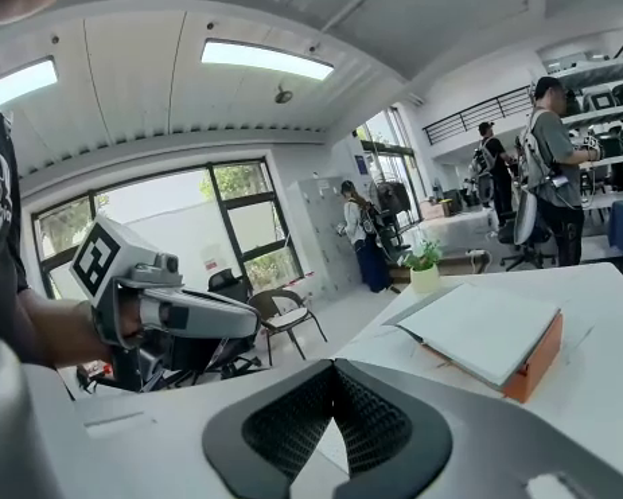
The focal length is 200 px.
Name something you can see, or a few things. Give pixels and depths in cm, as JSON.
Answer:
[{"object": "notebook", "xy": [483, 327], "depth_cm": 23.9}]

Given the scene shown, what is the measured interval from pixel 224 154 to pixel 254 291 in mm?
2110

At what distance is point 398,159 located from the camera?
5.131 metres

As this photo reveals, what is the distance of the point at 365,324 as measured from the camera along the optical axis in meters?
1.991

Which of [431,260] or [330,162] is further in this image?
[330,162]

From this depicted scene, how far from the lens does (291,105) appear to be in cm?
263.3

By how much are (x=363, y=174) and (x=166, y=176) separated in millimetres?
3765

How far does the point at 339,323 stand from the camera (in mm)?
2222

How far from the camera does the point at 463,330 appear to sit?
0.254 metres

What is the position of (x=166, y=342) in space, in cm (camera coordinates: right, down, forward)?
(-15.3, 9.2, 17.9)

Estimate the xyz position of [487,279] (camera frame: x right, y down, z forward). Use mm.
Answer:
(567, 90, 511)

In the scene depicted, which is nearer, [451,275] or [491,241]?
[451,275]

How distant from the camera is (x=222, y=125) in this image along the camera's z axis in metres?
2.581

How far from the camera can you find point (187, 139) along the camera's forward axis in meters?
2.392

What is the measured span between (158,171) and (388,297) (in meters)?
3.562

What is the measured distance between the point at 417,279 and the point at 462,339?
42.1 centimetres

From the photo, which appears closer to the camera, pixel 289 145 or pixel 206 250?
pixel 206 250

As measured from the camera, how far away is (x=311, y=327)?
7.727 ft
